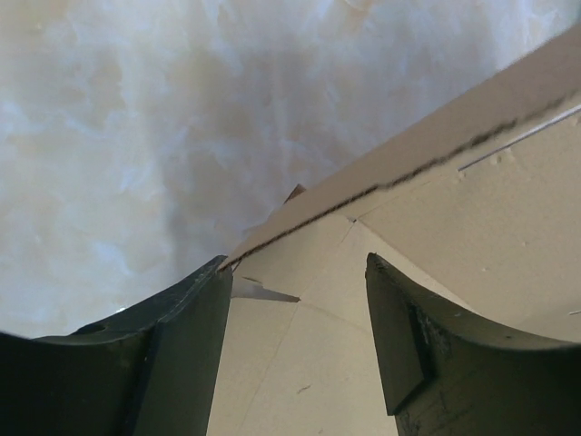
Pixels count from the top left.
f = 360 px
Note to self: check how much farther the spot at column 232, row 33 is from the camera than the spot at column 33, row 262. In millimetres, please. -> around 44 mm
Find the depth of the spot at column 92, row 134. In millimetres, please. -> around 183 mm
So how far away from us is the spot at column 151, row 227 in this picture? In millimetres, please. -> around 201 mm
How much more distant from the viewpoint is the spot at column 231, row 359 than the spot at column 138, row 322? In millimetres, please. -> around 131 mm
Range to the spot at column 159, row 277? In millimetres, please. -> around 205 mm
